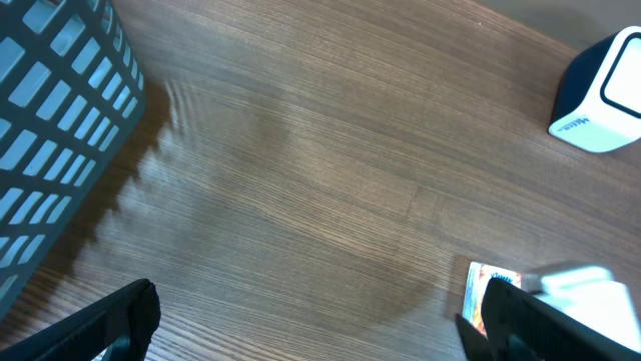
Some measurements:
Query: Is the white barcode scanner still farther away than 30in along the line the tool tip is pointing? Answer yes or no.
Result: No
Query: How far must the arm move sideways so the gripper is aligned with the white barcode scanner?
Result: Right 12.5in
